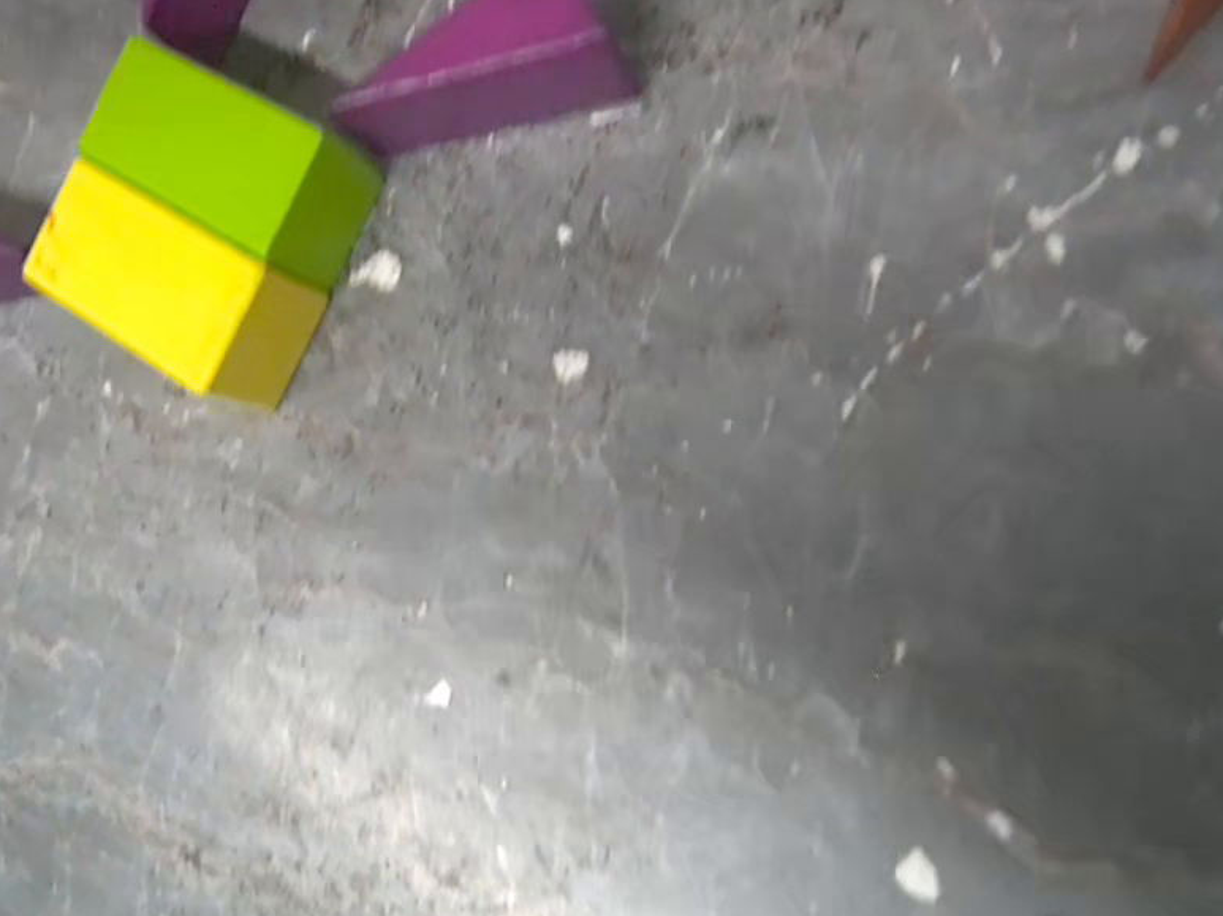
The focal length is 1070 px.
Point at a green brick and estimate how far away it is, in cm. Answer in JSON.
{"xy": [247, 168], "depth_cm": 22.9}
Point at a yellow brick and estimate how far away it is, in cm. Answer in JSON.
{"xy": [130, 268], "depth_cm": 23.4}
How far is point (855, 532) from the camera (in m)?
0.206
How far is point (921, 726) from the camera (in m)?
0.197
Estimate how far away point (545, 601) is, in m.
0.223
